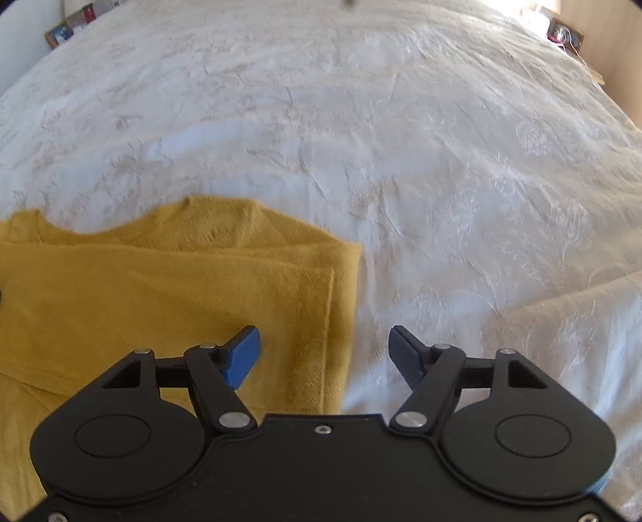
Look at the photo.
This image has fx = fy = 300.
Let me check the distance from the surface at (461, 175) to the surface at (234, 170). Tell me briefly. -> As the crow flies, the surface at (461, 175) to the surface at (234, 170) is 17.4 cm.
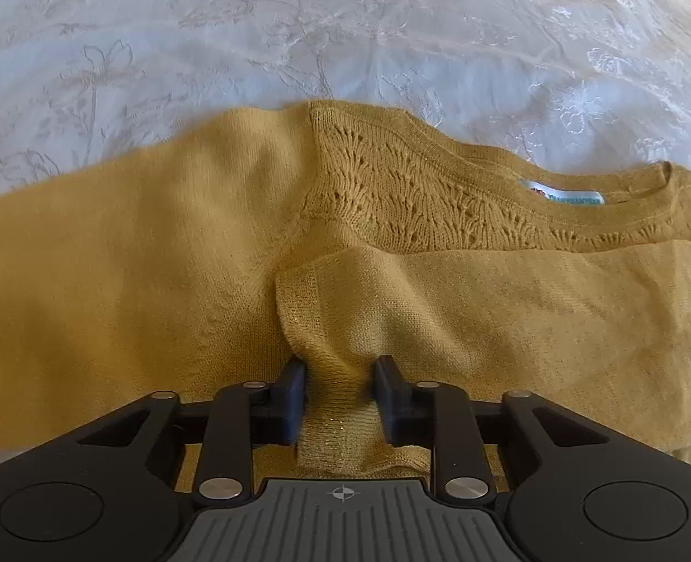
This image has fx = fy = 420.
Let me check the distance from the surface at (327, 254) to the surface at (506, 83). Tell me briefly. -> As the crow flies, the surface at (327, 254) to the surface at (506, 83) is 17.6 cm.
